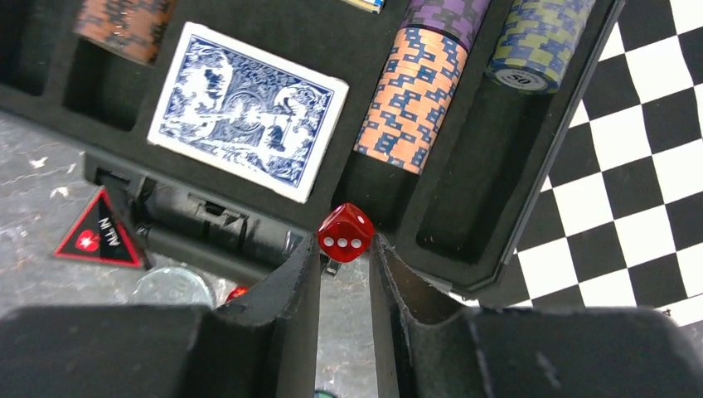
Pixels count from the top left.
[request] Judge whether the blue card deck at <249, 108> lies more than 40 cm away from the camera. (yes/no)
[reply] No.
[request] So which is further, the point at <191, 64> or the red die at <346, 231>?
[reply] The point at <191, 64>.
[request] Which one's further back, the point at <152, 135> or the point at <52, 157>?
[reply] The point at <52, 157>.
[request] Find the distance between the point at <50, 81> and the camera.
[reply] 19.1 cm.
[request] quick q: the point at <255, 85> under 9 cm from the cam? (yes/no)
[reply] No.
